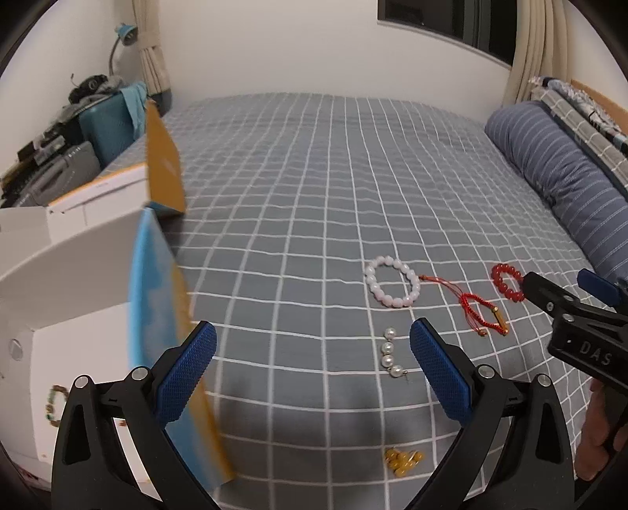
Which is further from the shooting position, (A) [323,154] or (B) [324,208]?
(A) [323,154]

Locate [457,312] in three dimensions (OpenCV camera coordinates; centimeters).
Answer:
(17.1, 6.5, 24.3)

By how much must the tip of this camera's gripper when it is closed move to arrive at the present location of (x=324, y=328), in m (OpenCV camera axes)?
(0.013, 0.036, 0.104)

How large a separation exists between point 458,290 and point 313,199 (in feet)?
0.887

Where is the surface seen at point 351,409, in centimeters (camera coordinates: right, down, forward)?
(3.4, 13.3, 17.9)

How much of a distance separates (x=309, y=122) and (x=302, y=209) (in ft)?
1.592

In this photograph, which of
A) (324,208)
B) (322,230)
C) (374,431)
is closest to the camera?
(374,431)

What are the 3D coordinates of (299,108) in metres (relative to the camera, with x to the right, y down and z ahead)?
(-0.046, -0.550, 0.767)

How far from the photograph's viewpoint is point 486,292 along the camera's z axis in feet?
0.864

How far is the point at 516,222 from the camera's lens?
39.9cm

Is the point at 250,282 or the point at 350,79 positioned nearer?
the point at 250,282

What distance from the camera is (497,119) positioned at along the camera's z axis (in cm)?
63.8

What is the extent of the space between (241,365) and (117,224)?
18.1 centimetres

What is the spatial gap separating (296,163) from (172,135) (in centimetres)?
56.1

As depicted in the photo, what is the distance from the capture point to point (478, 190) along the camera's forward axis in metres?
0.485

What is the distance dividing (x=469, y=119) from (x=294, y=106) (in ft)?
2.648

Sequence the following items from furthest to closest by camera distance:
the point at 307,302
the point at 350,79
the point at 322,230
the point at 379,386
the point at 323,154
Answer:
the point at 350,79
the point at 323,154
the point at 322,230
the point at 307,302
the point at 379,386

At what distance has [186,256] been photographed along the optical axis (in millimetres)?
296

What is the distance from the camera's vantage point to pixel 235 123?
713 mm

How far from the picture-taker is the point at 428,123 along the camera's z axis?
2.407 feet

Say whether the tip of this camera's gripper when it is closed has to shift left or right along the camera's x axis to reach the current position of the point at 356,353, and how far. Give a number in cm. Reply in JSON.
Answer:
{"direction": "right", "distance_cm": 4.3}

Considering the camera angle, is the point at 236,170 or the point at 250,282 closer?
the point at 250,282

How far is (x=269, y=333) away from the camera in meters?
0.227

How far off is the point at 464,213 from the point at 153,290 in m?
0.507

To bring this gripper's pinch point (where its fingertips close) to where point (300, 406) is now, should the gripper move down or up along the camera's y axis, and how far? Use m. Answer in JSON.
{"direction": "down", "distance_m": 0.095}

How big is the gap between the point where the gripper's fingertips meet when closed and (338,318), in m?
0.119

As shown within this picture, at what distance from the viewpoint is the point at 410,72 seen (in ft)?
2.464
